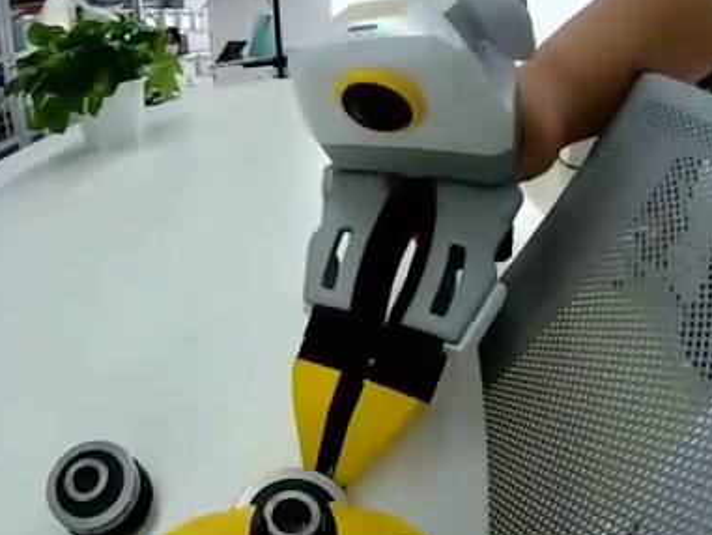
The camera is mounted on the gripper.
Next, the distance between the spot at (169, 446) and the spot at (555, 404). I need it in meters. 0.182 meters
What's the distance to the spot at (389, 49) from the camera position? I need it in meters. 0.100 meters
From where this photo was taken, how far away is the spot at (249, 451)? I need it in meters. 0.150 meters
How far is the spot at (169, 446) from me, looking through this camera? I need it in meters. 0.147 meters
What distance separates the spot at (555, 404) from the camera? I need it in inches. 6.5 inches
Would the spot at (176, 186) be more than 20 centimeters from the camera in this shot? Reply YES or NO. YES
